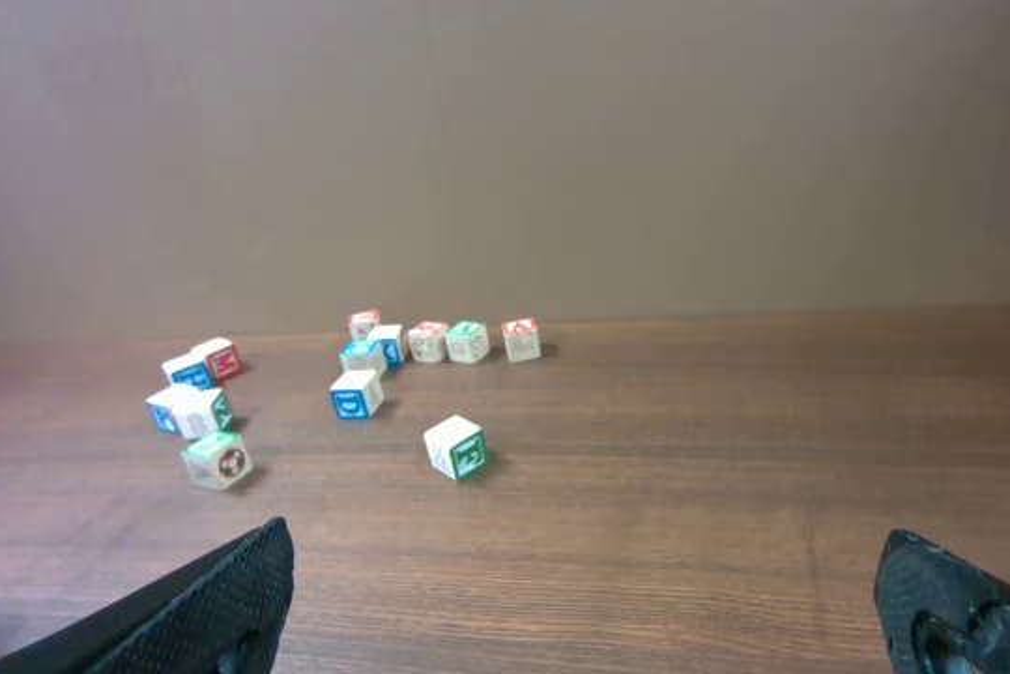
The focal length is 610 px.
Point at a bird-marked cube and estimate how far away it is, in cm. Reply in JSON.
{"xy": [356, 392], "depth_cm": 50.2}
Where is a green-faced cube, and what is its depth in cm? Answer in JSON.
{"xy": [202, 409], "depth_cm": 49.8}
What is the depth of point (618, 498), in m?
0.39
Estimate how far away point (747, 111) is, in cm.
54.7
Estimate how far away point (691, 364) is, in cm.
54.6
